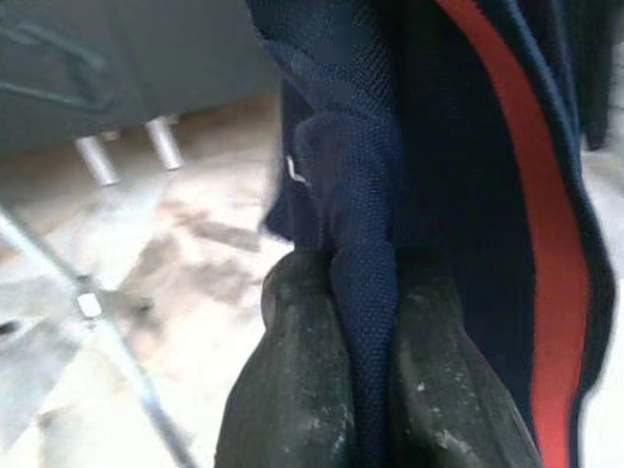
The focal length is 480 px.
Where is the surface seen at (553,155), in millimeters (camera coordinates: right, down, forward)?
(42, -14, 84)

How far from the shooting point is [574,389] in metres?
0.11

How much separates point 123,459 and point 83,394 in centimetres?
16.9

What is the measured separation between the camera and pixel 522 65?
0.243 feet

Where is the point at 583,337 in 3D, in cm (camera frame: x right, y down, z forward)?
(6.0, 2.3, 10.4)

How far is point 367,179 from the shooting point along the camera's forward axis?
0.08 m

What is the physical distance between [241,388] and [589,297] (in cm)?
7.8

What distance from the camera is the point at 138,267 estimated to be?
1125 mm

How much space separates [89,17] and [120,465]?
0.84 metres

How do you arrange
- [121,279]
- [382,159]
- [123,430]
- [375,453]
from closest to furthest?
[375,453] < [382,159] < [123,430] < [121,279]

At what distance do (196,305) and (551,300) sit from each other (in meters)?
0.97

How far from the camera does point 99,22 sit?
0.96 meters

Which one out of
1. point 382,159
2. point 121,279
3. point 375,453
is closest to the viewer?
point 375,453

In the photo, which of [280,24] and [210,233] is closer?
[280,24]

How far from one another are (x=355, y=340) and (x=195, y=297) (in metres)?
1.01

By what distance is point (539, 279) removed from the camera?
102 mm

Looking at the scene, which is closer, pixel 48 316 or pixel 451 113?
pixel 451 113

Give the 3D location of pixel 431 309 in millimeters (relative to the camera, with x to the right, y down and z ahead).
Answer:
(17, 11, 66)

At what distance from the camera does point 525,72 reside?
7.5cm

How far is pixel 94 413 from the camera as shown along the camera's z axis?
0.87 m

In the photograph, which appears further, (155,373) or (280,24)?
(155,373)

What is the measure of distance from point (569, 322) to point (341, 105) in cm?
6.9

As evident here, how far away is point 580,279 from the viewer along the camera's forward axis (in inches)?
3.85
